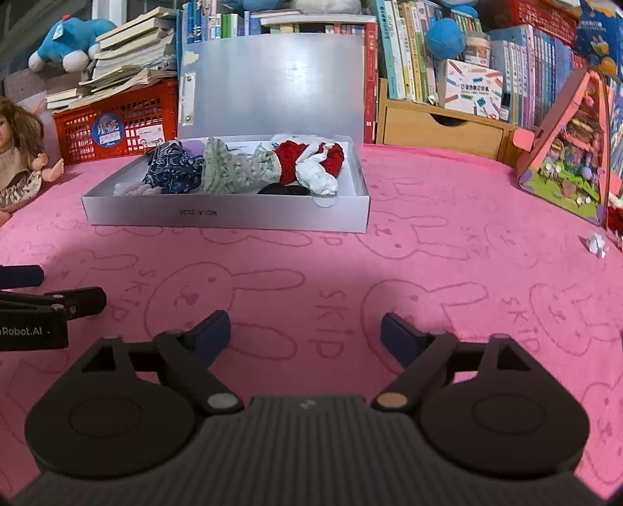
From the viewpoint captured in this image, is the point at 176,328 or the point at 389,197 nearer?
the point at 176,328

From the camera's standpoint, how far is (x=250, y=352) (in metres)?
0.15

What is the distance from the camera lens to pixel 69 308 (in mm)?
124

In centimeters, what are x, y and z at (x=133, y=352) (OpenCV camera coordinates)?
(-5.5, 3.3, 7.6)

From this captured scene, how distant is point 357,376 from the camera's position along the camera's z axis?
13.5 cm

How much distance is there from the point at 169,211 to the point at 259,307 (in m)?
0.14

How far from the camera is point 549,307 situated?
0.549 ft

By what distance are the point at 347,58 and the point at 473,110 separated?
0.797 ft

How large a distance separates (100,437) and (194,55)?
0.54m

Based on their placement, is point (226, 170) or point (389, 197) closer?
point (226, 170)

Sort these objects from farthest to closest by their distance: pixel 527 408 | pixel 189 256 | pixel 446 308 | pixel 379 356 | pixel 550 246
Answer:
1. pixel 550 246
2. pixel 189 256
3. pixel 446 308
4. pixel 379 356
5. pixel 527 408

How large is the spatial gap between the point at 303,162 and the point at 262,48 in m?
0.27

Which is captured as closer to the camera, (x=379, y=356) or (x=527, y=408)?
(x=527, y=408)

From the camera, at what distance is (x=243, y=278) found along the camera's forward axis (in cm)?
19.7

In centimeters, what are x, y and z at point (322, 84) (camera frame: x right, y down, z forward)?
(2.5, -26.7, 42.1)

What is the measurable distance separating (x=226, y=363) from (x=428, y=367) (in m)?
0.11

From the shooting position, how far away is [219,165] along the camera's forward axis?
271mm

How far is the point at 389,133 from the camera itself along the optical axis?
0.47 meters

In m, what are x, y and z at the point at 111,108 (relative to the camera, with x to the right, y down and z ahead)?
(-0.406, -0.289, 0.447)

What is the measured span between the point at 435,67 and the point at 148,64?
0.53 m

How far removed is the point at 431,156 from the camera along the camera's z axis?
457 millimetres

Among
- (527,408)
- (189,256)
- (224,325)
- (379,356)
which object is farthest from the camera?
(189,256)

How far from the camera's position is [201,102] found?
42.6 cm
